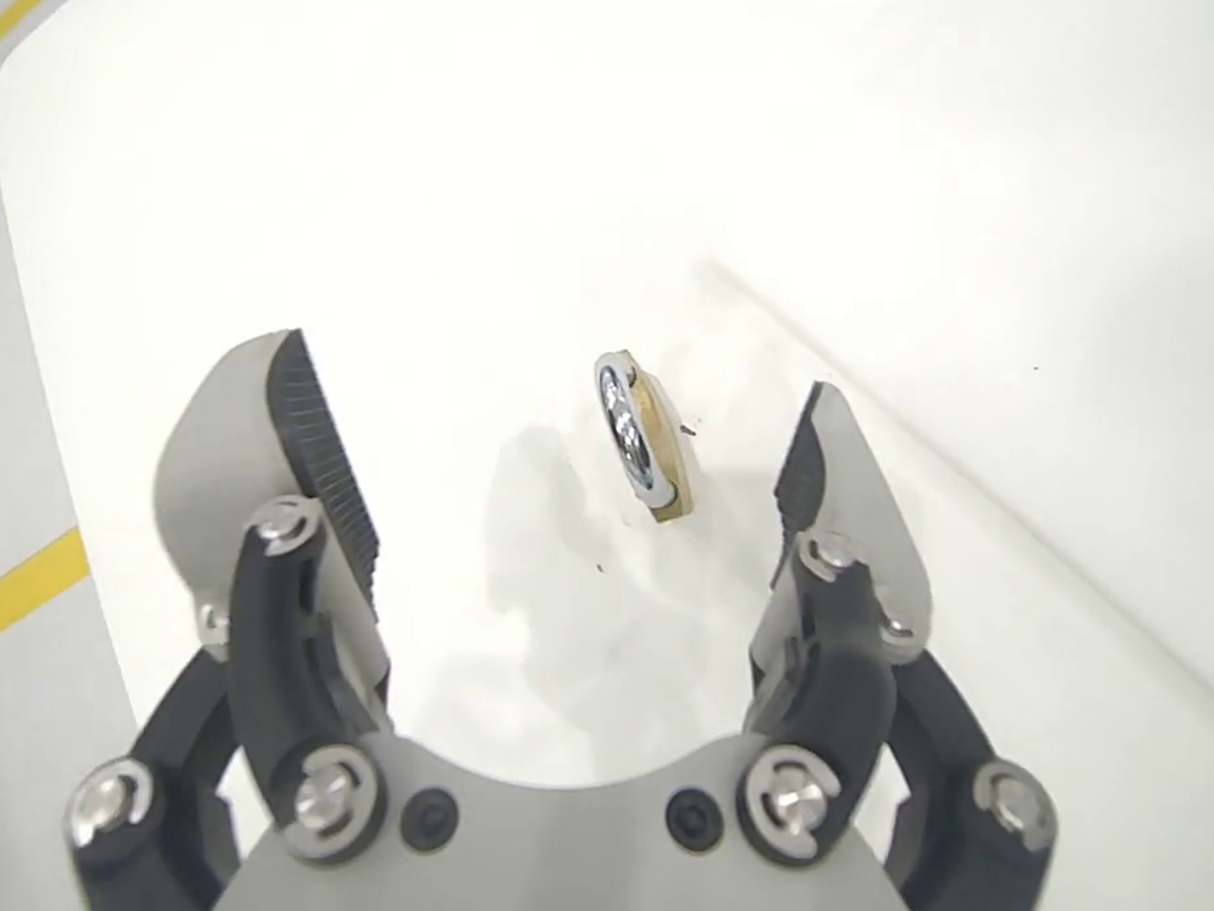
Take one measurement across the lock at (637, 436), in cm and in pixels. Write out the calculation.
Actual size ≈ 2.0 cm
Edge pixels: (615, 445), (679, 422)
Apparent size = √((679 − 615)² + (445 − 422)²) = 68 px
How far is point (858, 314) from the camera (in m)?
0.178
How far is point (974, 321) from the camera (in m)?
0.169
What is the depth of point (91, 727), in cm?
112.8
